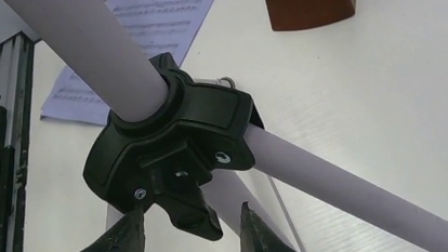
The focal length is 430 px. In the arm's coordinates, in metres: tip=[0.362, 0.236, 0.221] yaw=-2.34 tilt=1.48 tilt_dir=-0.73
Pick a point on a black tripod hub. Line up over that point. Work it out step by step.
Black tripod hub: pixel (169, 133)
Going straight down, the gripper lands at: (192, 219)
Offset right in the picture ≈ 0.006 m, after correcting for the viewing angle (in raw pixels, the point is left of the landing spot)
Offset up in the picture ≈ 0.015 m
Picture right, in the arm's axes = (cos(yaw), sin(yaw)) = (cos(-2.34), sin(-2.34)) = (-0.696, -0.718)
Picture up, in the arm's axes = (-sin(yaw), cos(yaw)) = (0.718, -0.696)
Move = offset right * picture right + offset up * picture up = 0.006 * (-0.696, -0.718) + 0.015 * (0.718, -0.696) = (0.007, -0.015) m
New position = tip + move = (0.362, 0.236) + (0.007, -0.015) = (0.369, 0.221) m
Distance to move = sqrt(0.007^2 + (-0.015)^2) = 0.017 m
Lined up to begin with (within 0.02 m)? 0.017 < 0.02, so yes
